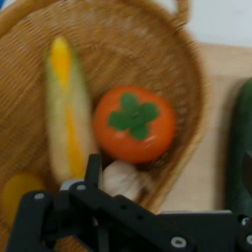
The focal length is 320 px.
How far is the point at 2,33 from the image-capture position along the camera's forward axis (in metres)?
0.37

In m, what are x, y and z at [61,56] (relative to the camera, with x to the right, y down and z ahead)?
(-0.076, -0.081, 0.369)

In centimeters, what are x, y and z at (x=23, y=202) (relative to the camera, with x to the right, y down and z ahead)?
(-4.0, 3.0, 12.4)

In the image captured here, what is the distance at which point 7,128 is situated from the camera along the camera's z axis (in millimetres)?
392

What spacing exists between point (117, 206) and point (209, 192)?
0.901ft

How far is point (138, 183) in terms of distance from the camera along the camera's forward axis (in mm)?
333

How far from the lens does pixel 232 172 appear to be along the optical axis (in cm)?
35.3

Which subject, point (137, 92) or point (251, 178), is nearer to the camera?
point (251, 178)

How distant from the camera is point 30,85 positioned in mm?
403

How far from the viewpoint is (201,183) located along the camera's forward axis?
1.221 ft

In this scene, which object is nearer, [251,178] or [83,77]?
[251,178]

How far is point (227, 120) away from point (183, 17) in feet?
0.44

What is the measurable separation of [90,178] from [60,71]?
0.24m

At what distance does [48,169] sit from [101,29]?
18.7cm

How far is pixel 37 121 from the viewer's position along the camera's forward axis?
395 mm

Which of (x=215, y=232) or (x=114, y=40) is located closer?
(x=215, y=232)

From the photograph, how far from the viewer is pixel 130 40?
40.1 centimetres
